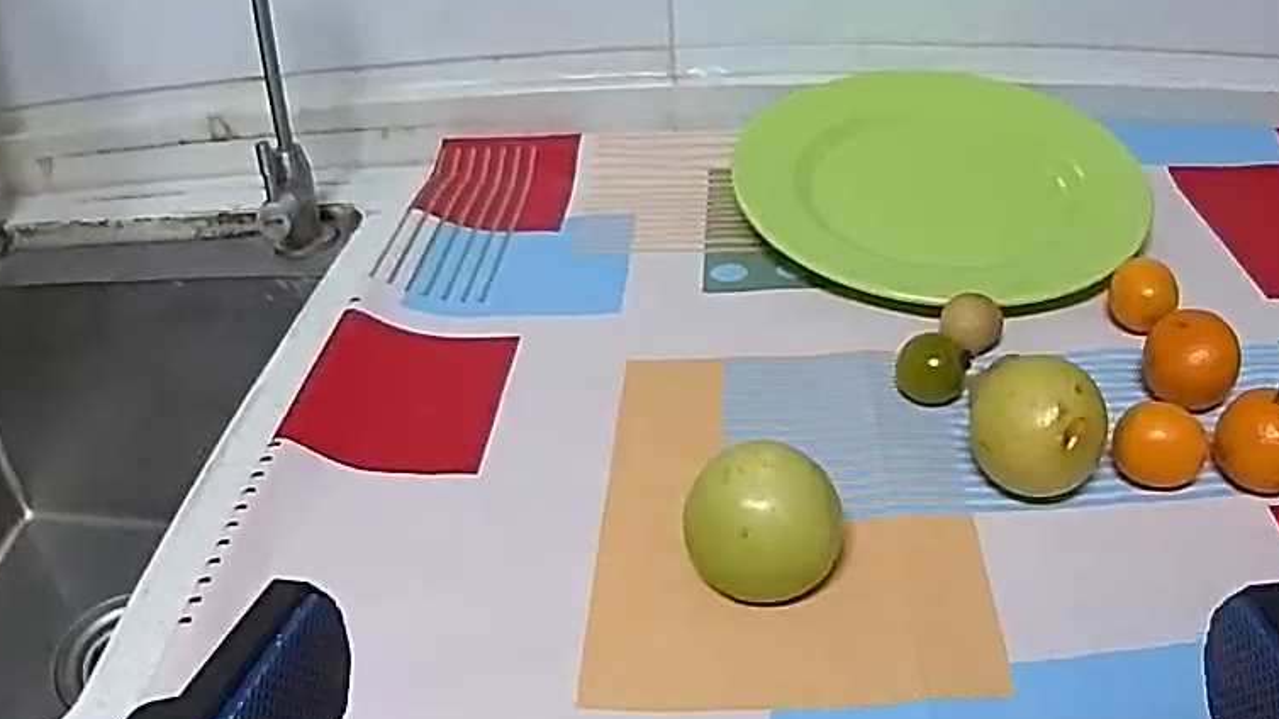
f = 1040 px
Is the width of the larger yellow-green fruit at (1038, 416) over 90 mm?
No.
Suppose the green plate at (916, 187) doesn't move. Would the larger yellow-green fruit at (1038, 416) have to travel farther from the camera or closer to the camera to reach it?
Farther.
In the camera image, is the larger yellow-green fruit at (1038, 416) up or down from the green plate at (916, 187)?
Down.
